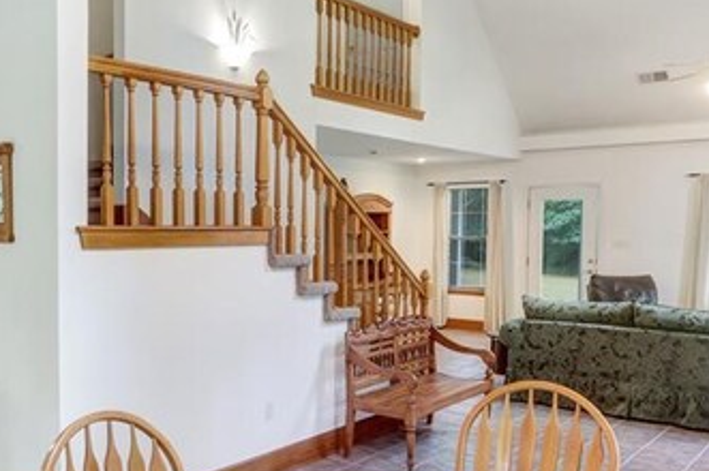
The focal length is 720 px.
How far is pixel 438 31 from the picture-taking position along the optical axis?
786 cm

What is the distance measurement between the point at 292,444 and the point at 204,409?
78 cm

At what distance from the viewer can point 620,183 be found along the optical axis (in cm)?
957

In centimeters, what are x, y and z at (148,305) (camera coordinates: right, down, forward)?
(-100, 34, 336)

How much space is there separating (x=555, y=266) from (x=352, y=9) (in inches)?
196

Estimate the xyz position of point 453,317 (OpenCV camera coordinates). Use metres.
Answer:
(1.37, 1.19, 10.72)

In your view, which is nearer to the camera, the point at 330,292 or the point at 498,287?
the point at 330,292

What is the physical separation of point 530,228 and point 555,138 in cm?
123

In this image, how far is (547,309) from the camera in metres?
6.12

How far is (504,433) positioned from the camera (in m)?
2.21

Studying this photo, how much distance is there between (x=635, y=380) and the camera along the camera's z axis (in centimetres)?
577

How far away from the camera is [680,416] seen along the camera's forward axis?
5660mm

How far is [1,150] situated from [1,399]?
118 centimetres

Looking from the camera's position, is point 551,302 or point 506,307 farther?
point 506,307

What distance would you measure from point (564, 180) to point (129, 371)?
305 inches

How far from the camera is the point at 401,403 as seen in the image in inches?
179

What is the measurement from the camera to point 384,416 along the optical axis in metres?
4.69

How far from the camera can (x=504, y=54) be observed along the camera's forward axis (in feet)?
29.2

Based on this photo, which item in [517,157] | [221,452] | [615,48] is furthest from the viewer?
[517,157]

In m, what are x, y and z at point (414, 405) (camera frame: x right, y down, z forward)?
(0.34, 1.03, 4.47)

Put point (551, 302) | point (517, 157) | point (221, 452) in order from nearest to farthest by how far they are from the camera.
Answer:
point (221, 452) < point (551, 302) < point (517, 157)

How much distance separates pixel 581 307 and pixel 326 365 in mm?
2492

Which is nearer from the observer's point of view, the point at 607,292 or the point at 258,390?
the point at 258,390
